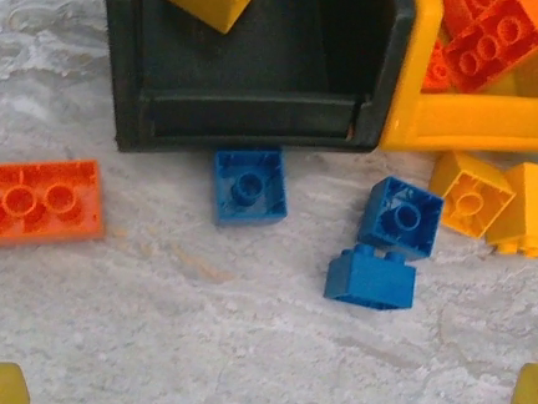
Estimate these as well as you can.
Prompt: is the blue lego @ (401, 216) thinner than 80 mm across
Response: yes

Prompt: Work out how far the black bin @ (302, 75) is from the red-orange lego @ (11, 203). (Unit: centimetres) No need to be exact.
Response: 16 cm

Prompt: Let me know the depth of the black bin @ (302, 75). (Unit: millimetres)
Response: 264 mm

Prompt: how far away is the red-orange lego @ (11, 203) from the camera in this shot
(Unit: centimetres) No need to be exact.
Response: 20 cm

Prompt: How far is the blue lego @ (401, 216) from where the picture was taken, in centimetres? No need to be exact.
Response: 24 cm

